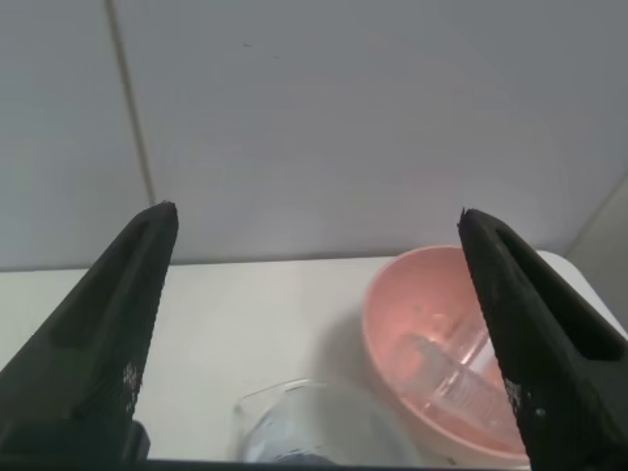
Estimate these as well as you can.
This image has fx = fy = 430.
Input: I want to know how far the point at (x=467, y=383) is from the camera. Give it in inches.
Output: 12.6 in.
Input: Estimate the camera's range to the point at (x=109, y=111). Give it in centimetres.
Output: 27.3 cm.
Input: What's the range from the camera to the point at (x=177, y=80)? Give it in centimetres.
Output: 26.6 cm.
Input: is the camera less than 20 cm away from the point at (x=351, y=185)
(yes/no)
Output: No.
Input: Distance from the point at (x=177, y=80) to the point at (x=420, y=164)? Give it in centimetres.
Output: 19.3 cm.
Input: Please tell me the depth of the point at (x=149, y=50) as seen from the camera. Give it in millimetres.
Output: 251 mm.
